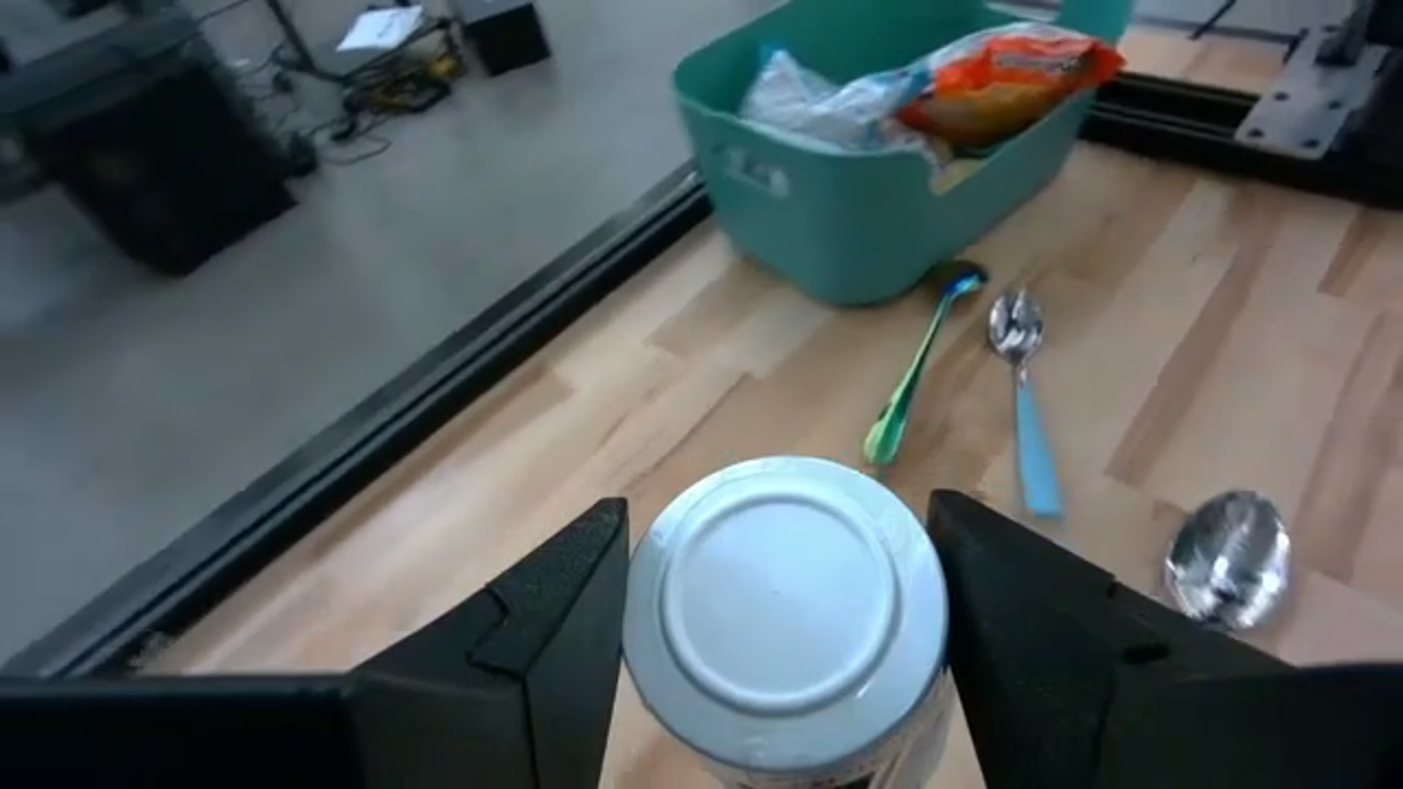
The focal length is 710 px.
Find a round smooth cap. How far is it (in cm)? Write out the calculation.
Position in the image: (783, 597)
Edges: (623, 622), (948, 622)
Apparent size = 948 - 623 = 325 px
True size: about 4.1 cm
Depth = focal length * true size / apparent size = 710 * 4.1 / 325 = 9.0 cm
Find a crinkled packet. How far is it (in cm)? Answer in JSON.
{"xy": [998, 77], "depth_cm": 39.9}
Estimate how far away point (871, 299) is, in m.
0.435
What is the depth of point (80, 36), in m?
2.160
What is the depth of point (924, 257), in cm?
42.3
